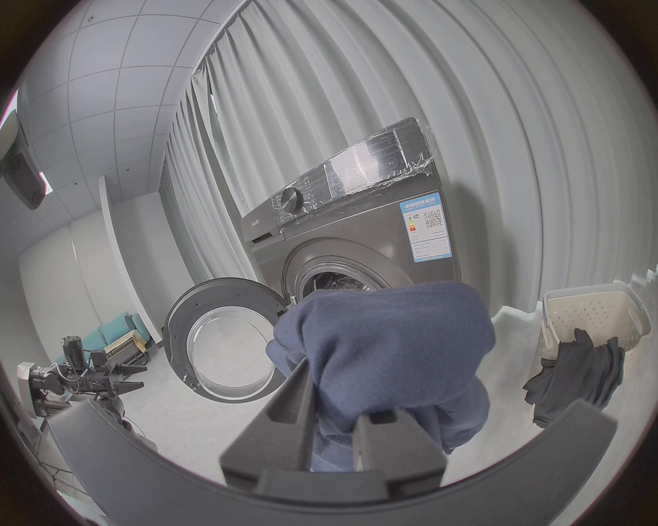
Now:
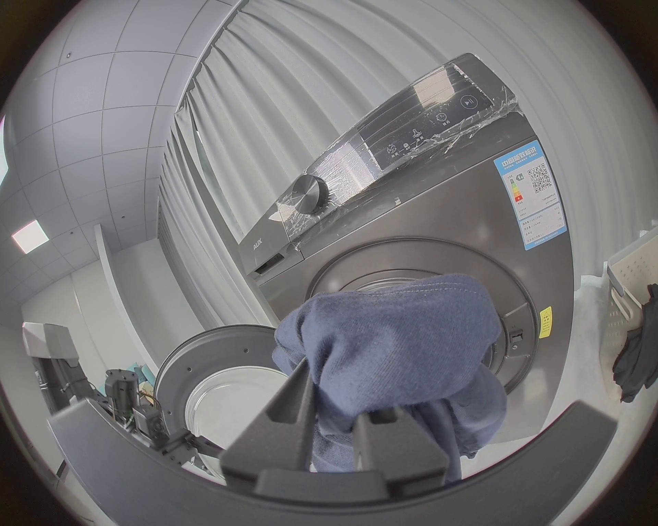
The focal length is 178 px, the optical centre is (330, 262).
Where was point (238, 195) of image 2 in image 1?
[243, 165]
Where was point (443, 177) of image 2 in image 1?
[368, 208]
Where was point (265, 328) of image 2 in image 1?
[254, 283]
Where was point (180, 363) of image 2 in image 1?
[190, 300]
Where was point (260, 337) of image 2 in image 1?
[251, 288]
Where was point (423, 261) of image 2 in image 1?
[354, 255]
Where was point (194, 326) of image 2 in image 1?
[185, 281]
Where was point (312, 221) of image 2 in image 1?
[292, 217]
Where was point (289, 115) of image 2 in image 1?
[300, 102]
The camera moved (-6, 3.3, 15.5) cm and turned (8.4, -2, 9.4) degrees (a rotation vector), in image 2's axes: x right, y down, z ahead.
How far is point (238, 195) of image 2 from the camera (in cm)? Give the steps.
Match in image 1: (243, 165)
Lens distortion: too large to triangulate
Depth by eye: about 115.3 cm
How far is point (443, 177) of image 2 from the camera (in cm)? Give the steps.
Match in image 1: (368, 208)
Lens distortion: too large to triangulate
Depth by eye: about 16.8 cm
